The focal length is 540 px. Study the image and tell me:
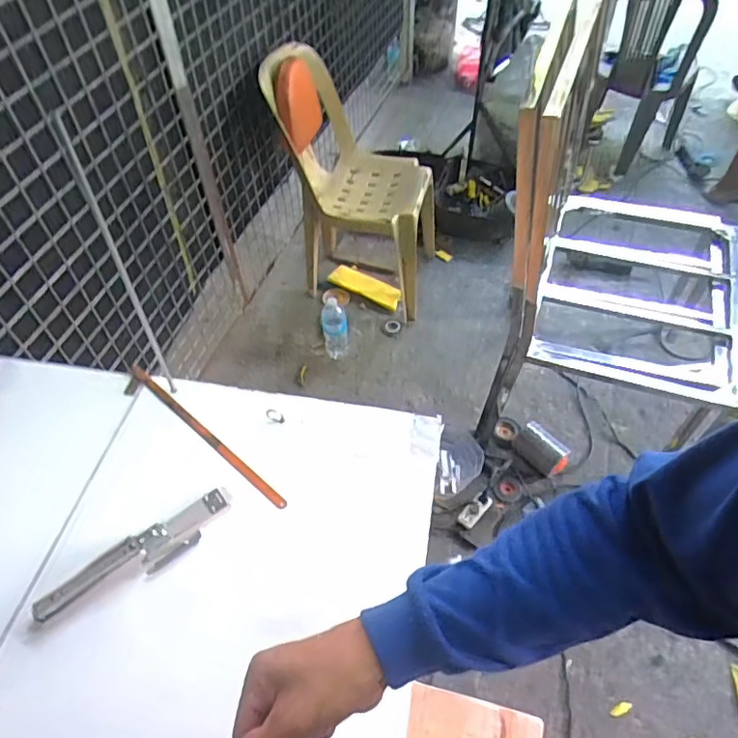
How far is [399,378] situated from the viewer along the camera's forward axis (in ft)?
6.02

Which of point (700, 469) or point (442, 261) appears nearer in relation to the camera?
point (700, 469)

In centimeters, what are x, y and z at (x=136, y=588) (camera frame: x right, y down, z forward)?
(-24.3, 23.0, 56.8)

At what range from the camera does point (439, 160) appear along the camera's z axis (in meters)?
2.27

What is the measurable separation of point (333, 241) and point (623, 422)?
4.081ft

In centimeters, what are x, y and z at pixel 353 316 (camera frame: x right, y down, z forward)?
(-5.6, -18.6, 192.2)

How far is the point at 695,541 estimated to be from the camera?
0.34 m

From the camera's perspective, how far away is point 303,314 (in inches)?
82.58

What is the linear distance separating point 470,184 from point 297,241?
30.06 inches

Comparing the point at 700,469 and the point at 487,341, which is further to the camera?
the point at 487,341

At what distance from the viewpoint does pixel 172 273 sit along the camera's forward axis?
4.690ft

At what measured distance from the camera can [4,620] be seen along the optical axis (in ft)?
1.87

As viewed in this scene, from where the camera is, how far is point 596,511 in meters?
0.40

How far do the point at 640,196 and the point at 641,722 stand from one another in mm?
2158

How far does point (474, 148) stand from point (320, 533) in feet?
6.98

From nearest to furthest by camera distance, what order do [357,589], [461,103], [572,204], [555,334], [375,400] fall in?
[357,589] → [572,204] → [375,400] → [555,334] → [461,103]

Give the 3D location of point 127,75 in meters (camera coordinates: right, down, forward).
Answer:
(-0.495, -0.602, 1.116)

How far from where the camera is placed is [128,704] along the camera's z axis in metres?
0.51

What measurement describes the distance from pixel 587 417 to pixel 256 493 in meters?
1.34

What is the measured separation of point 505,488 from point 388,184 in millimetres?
1046

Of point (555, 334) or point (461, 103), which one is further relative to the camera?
point (461, 103)

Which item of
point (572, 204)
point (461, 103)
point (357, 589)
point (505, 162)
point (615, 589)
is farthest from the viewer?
point (461, 103)

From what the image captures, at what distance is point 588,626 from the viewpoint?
40.1cm
